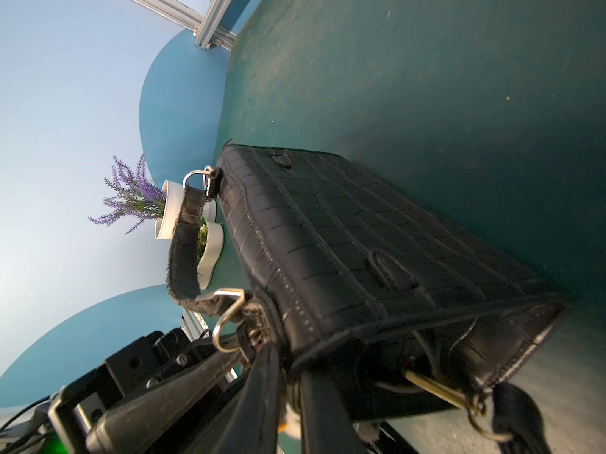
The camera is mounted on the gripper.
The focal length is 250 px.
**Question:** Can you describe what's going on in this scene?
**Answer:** A black handbag with a crocodile-style pattern and metal rings rests on a dark green surface, seen up close with a dark gripper at the edge of the view. The picture is turned sideways, and behind the bag are potted plants, one with purple flowers, against a pale wall with blue rounded shapes.

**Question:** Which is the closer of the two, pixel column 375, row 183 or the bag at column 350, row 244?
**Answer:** bag at column 350, row 244

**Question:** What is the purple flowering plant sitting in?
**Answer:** The purple flowering plant is in a white pot.

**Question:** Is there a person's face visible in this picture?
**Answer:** No, there isn't.

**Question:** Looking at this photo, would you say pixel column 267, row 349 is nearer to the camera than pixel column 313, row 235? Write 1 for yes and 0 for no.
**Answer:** 1

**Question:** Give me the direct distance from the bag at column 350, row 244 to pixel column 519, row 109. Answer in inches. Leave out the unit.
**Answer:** 5.5

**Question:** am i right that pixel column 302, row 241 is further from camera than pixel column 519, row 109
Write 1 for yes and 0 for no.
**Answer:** 0

